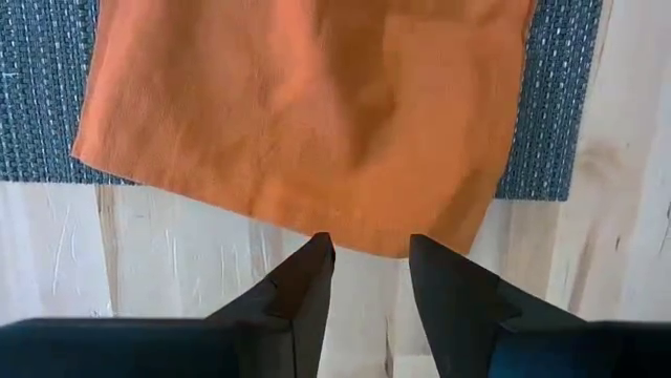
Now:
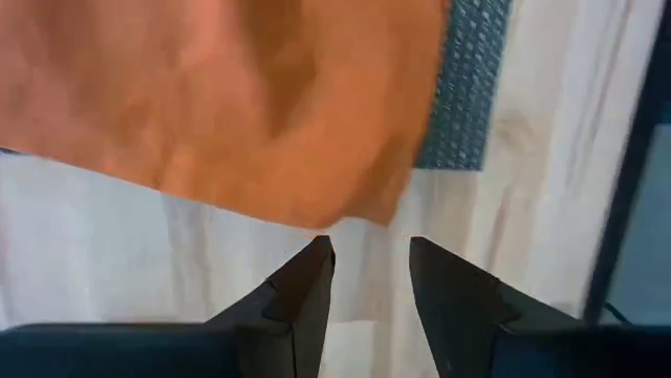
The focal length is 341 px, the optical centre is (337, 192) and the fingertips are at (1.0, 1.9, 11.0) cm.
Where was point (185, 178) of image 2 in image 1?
[273, 206]
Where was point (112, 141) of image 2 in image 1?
[212, 173]
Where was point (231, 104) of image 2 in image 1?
[316, 140]
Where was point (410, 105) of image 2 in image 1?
[490, 135]
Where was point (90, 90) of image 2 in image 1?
[198, 130]
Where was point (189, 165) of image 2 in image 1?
[277, 194]
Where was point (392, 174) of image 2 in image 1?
[472, 205]
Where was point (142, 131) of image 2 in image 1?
[237, 165]
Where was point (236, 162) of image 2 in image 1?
[319, 192]
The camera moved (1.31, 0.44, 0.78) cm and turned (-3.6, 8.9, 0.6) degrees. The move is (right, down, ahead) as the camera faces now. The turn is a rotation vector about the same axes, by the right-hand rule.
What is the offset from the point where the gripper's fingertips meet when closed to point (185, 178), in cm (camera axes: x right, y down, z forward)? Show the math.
Match in image 1: (273, 206)
Lens distortion: small
Corrected for the turn = (273, 206) rotated by (3.6, -8.9, -0.6) degrees = (216, 186)
Shift in x = 216 − 185 = 31 px
Pixels from centre = 216 − 337 = -121 px
Depth = (focal length × move right − pixels from centre × move ahead) ÷ shift = (341 × 1.31 − (-121) × 0.78) ÷ 31 = (446.71 − (-94.38)) ÷ 31 = 541.09 ÷ 31 = 17.5 cm
Right of the camera = (x − centre x) × depth ÷ focal length = (185 − 337) × 17.5 ÷ 341 = -7.8 cm
Down from the camera = (y − centre y) × depth ÷ focal length = (178 − 192) × 17.5 ÷ 341 = -0.7 cm
Offset = (right, down, depth) − fingertips = (-7.8, -0.7, 17.5) − (1.0, 1.9, 11.0) = (-8.8, -2.6, 6.5) cm
Is that point where the fingertips would close? no
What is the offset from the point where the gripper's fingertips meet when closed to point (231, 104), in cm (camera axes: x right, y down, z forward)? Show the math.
Match in image 1: (316, 140)
Lens distortion: small
Corrected for the turn = (316, 140) rotated by (3.6, -8.9, -0.6) degrees = (261, 117)
Shift in x = 261 − 231 = 30 px
Pixels from centre = 261 − 337 = -76 px
Depth = (focal length × move right − pixels from centre × move ahead) ÷ shift = (341 × 1.31 − (-76) × 0.78) ÷ 30 = (446.71 − (-59.28)) ÷ 30 = 505.99 ÷ 30 = 16.9 cm
Right of the camera = (x − centre x) × depth ÷ focal length = (231 − 337) × 16.9 ÷ 341 = -5.3 cm
Down from the camera = (y − centre y) × depth ÷ focal length = (104 − 192) × 16.9 ÷ 341 = -4.4 cm
Offset = (right, down, depth) − fingertips = (-5.3, -4.4, 16.9) − (1.0, 1.9, 11.0) = (-6.3, -6.3, 5.9) cm
Is that point where the fingertips would close? no
